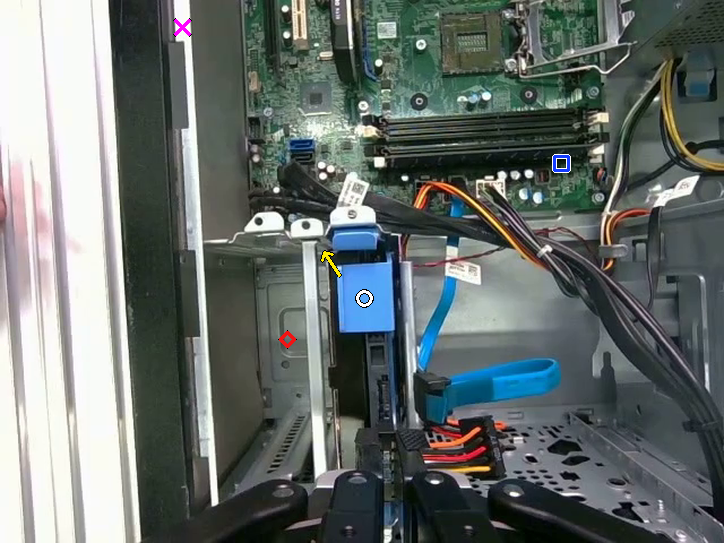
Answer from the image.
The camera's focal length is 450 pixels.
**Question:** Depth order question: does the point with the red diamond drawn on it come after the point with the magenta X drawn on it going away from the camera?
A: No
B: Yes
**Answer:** B: Yes

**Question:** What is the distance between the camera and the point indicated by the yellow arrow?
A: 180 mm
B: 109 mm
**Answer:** A: 180 mm

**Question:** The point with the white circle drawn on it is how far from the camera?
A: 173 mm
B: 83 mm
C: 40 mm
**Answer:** A: 173 mm

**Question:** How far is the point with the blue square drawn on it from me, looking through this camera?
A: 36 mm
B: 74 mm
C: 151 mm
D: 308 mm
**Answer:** D: 308 mm

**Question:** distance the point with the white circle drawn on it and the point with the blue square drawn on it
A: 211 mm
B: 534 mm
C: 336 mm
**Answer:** A: 211 mm

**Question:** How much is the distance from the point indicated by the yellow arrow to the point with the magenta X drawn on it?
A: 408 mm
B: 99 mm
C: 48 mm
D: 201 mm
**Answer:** B: 99 mm

